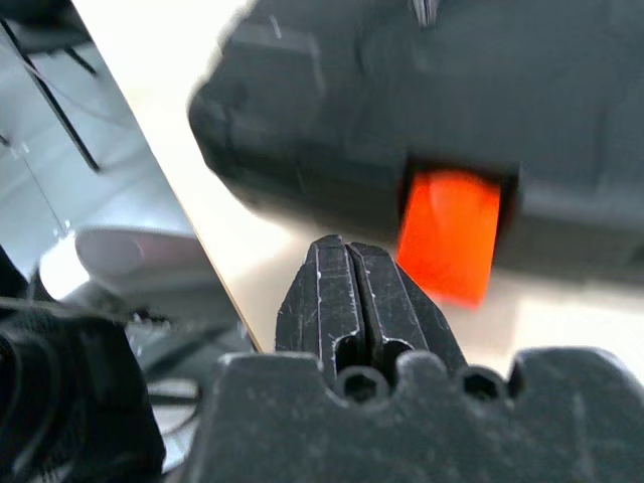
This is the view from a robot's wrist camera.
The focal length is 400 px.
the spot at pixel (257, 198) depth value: 19.5cm.
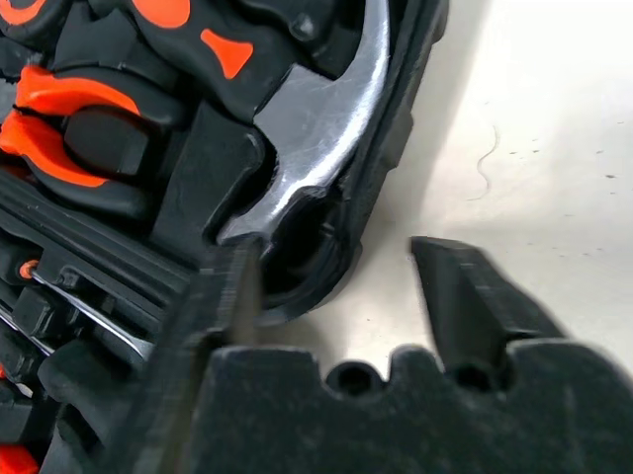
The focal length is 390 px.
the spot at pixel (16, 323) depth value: 16.9cm.
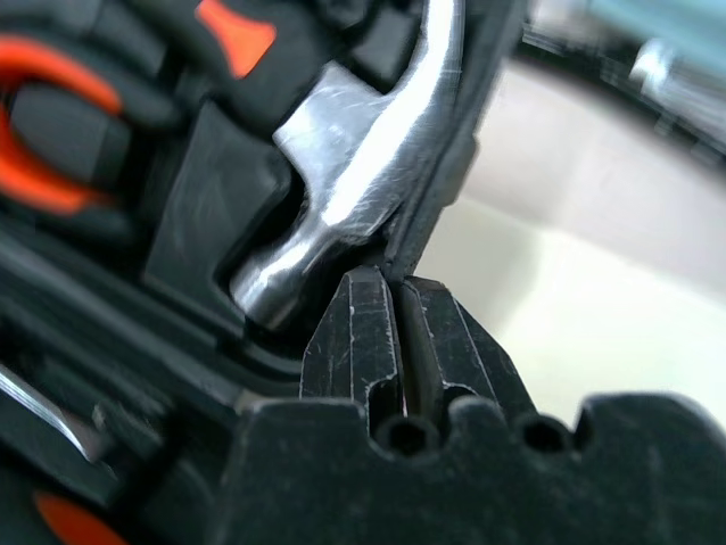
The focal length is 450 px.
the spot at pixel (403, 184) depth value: 11.3cm.
